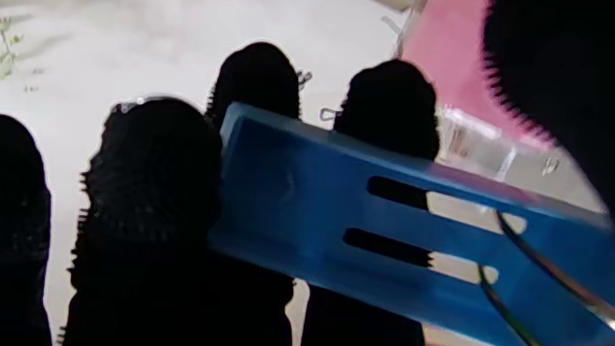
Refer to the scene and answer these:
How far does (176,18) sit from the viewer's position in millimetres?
591

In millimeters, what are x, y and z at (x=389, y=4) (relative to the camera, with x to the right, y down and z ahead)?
(99, -215, 670)

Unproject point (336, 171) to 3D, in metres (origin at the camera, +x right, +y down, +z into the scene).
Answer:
(0.005, 0.000, 0.101)

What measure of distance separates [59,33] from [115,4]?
0.072 m

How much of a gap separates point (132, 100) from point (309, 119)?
0.243 metres

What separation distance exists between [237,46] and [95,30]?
17.4 centimetres

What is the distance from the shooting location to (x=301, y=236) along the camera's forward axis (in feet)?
0.334

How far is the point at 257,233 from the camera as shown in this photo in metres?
0.101

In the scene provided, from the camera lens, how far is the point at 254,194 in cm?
10.0

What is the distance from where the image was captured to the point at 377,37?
0.708 m

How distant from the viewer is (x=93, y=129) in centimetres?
59.4

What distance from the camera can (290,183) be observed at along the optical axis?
0.331ft

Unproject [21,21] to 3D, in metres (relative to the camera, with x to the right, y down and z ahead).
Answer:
(-0.318, -0.170, 0.519)

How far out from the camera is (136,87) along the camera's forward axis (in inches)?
23.62

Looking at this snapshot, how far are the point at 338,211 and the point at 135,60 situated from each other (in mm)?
551

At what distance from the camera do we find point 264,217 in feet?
0.331
